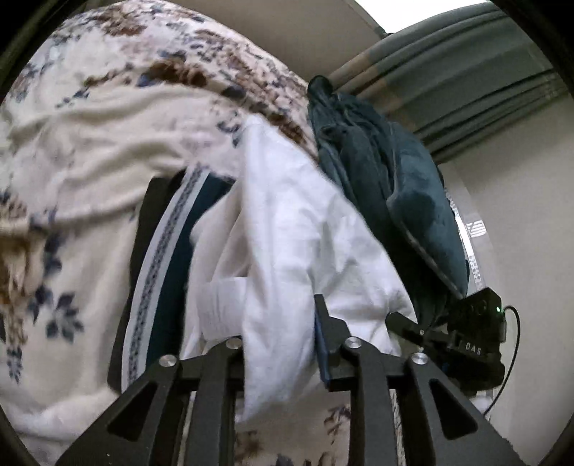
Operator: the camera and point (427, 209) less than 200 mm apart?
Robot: No
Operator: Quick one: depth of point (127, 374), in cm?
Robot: Looking through the camera, point (127, 374) is about 11.4 cm away.
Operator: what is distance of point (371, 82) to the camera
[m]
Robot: The distance from the camera to point (371, 82) is 0.824 m.
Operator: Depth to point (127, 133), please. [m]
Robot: Seen from the camera, point (127, 133) lies at a depth of 0.204 m.
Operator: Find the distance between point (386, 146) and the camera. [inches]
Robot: The camera is separated from point (386, 146) by 21.6 in.
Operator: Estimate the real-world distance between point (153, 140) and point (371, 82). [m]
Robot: The real-world distance between point (153, 140) and point (371, 82) is approximately 1.069 m.
